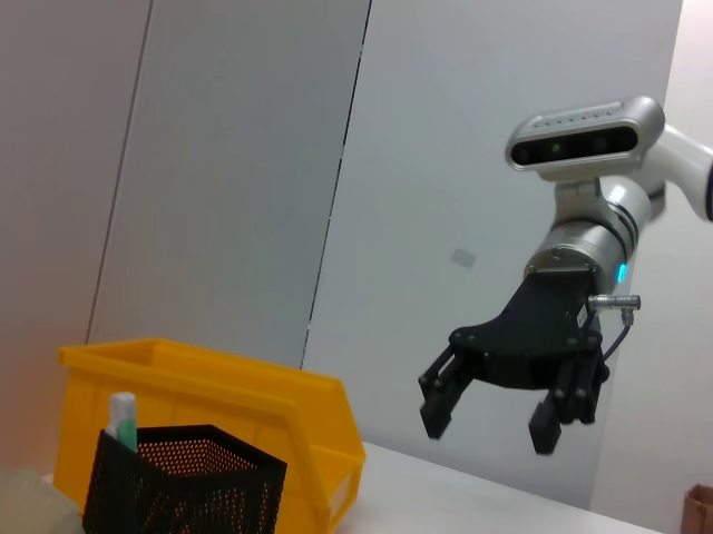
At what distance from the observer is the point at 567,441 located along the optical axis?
2.650 ft

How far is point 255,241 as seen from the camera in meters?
0.787

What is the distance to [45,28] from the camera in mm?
497

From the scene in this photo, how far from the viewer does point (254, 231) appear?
782 millimetres

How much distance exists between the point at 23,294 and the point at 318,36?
489 millimetres

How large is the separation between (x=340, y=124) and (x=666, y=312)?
1775 millimetres

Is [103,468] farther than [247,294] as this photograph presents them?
No

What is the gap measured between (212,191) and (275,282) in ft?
0.577

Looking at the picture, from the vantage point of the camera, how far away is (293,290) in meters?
0.883

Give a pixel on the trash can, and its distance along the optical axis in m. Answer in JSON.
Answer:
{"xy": [224, 411], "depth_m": 0.467}

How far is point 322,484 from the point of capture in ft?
1.490

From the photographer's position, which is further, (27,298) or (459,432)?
(459,432)

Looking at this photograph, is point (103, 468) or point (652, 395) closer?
point (103, 468)

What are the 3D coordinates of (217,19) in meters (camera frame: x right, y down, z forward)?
(-0.128, -0.245, 0.667)

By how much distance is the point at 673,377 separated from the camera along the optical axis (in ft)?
7.503

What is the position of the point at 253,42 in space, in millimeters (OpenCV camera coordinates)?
(-101, -242, 725)

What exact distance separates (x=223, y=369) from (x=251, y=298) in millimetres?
210

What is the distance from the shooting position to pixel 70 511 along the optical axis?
377 millimetres
